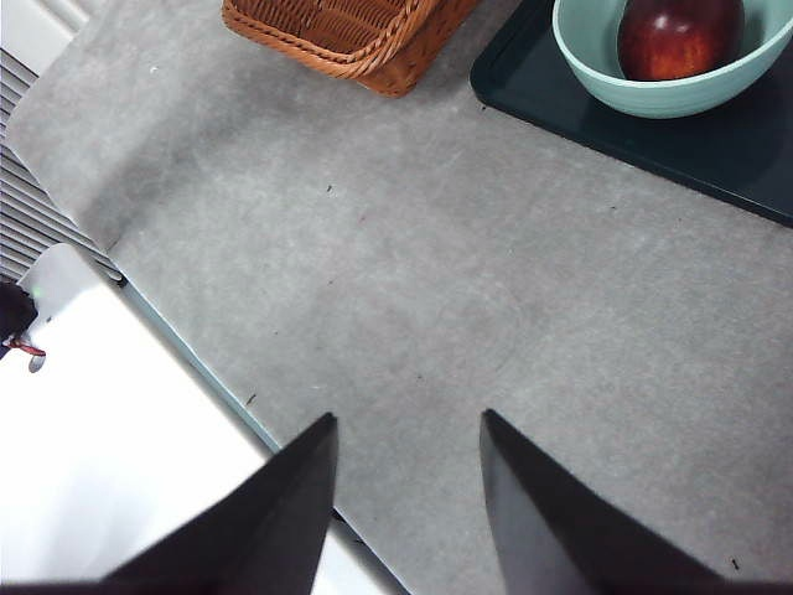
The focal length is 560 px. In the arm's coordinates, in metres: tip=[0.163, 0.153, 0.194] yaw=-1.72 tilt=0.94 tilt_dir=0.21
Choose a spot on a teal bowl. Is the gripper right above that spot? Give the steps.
Teal bowl: pixel (585, 24)
Going straight down, the gripper lands at: (565, 519)
Error right in the picture ≈ 0.052 m
Error up in the picture ≈ 0.260 m
Picture right, in the arm's axes = (cos(yaw), sin(yaw)) = (cos(-1.72), sin(-1.72)) = (-0.149, -0.989)
Picture up, in the arm's axes = (-sin(yaw), cos(yaw)) = (0.989, -0.149)
Move = error right * picture right + error up * picture up = 0.052 * (-0.149, -0.989) + 0.260 * (0.989, -0.149) = (0.249, -0.090) m
Goal = tip + move = (0.163, 0.153) + (0.249, -0.090) = (0.412, 0.063) m
Length of the move = sqrt(0.249^2 + (-0.090)^2) = 0.265 m
Lined up (within 0.02 m)? 0.265 >= 0.02, so no
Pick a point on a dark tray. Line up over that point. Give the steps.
Dark tray: pixel (731, 151)
Going straight down, the gripper lands at: (565, 519)
Error right in the picture ≈ 0.109 m
Error up in the picture ≈ 0.176 m
Picture right, in the arm's axes = (cos(yaw), sin(yaw)) = (cos(-1.72), sin(-1.72)) = (-0.149, -0.989)
Picture up, in the arm's axes = (-sin(yaw), cos(yaw)) = (0.989, -0.149)
Move = error right * picture right + error up * picture up = 0.109 * (-0.149, -0.989) + 0.176 * (0.989, -0.149) = (0.158, -0.134) m
Goal = tip + move = (0.163, 0.153) + (0.158, -0.134) = (0.321, 0.019) m
Length of the move = sqrt(0.158^2 + (-0.134)^2) = 0.207 m
Lined up already (within 0.02 m)? 0.207 >= 0.02, so no
